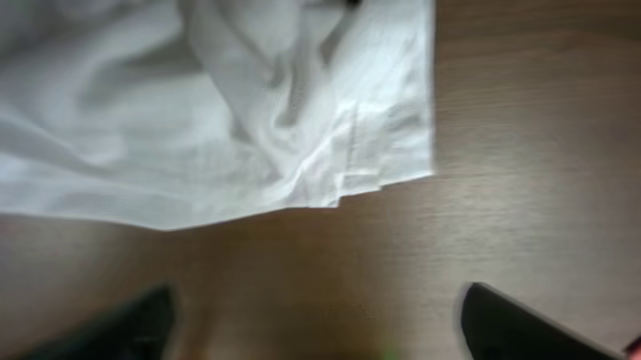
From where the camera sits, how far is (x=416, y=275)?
9.70 inches

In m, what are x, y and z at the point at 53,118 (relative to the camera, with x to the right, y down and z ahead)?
(-0.151, -0.034, 0.183)

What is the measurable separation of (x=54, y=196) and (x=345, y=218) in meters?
0.198

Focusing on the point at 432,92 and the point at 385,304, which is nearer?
the point at 432,92

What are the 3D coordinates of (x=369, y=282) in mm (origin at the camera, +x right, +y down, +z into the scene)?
(40, 80, 251)

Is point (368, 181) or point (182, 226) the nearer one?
point (368, 181)

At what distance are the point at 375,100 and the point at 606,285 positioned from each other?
234mm

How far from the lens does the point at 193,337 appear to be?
11.35 inches

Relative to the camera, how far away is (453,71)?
0.583ft

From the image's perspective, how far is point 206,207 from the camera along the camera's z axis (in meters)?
0.221

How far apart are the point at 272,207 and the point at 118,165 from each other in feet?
0.331

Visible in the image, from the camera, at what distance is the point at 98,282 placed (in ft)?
0.854

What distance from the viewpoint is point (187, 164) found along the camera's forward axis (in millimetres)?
207

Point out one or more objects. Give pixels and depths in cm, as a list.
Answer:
- shirt [200, 110]: 19.1 cm

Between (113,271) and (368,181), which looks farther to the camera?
(113,271)

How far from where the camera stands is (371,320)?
271 mm

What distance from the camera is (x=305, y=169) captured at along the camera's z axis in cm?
20.6

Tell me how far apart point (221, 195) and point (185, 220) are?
0.036 metres
